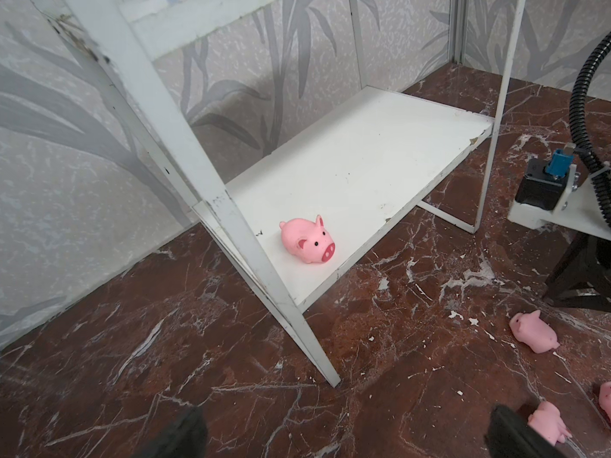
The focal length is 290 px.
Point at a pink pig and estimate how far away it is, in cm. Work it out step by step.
Location: (307, 239)
Endpoints: (283, 244), (330, 237)
Span in pixels = sqrt((330 - 283)^2 + (244 - 237)^2) = 48 px
Physical span: about 4.0 cm
Depth = focal length * physical span / span in pixels = 290 * 4.0 / 48 = 24.2 cm
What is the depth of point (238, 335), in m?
0.41
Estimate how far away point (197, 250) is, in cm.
54.0
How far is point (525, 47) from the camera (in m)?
0.68
